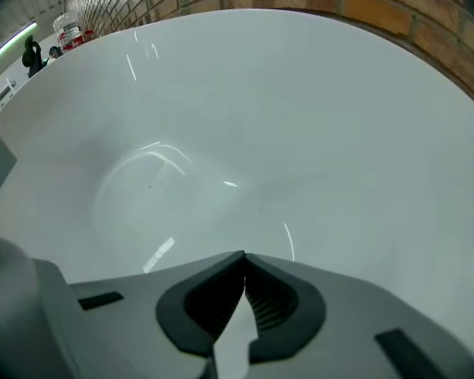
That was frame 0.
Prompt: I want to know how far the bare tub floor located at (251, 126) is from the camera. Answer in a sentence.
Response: The camera is separated from the bare tub floor located at (251, 126) by 0.287 meters.

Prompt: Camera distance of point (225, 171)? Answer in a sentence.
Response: The z-distance from the camera to point (225, 171) is 0.390 meters.

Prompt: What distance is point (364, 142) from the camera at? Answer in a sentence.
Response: Point (364, 142) has a depth from the camera of 0.156 meters.

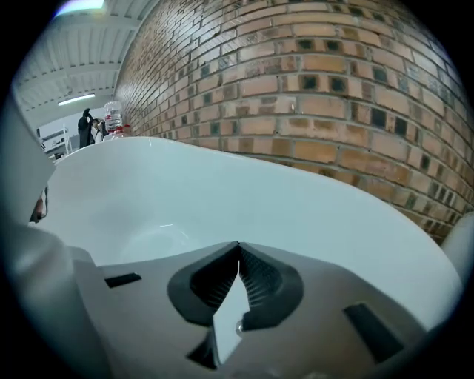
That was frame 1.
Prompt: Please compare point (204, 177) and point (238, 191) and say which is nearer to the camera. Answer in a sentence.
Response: Between point (204, 177) and point (238, 191), the one that comes first in depth is point (238, 191).

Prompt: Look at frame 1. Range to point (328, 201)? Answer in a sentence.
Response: The z-distance from the camera to point (328, 201) is 0.204 meters.

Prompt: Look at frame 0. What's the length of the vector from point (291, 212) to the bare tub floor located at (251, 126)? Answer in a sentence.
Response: The distance of point (291, 212) from the bare tub floor located at (251, 126) is about 0.214 meters.

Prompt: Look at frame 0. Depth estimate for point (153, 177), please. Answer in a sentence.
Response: From where the picture was taken, point (153, 177) is about 0.440 meters away.

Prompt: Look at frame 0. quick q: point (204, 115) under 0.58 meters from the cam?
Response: yep

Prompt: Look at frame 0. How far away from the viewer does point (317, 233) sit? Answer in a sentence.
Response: Along the camera's viewing axis, point (317, 233) is 0.261 meters out.

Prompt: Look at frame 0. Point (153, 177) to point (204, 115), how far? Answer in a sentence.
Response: From point (153, 177) to point (204, 115) it is 0.271 meters.

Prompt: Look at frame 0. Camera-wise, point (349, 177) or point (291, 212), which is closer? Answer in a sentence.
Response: The nearer to the camera, of point (349, 177) and point (291, 212), is point (349, 177).

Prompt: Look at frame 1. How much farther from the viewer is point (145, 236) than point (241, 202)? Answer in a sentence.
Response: From the viewpoint, point (145, 236) is farther than point (241, 202) by approximately 0.126 meters.

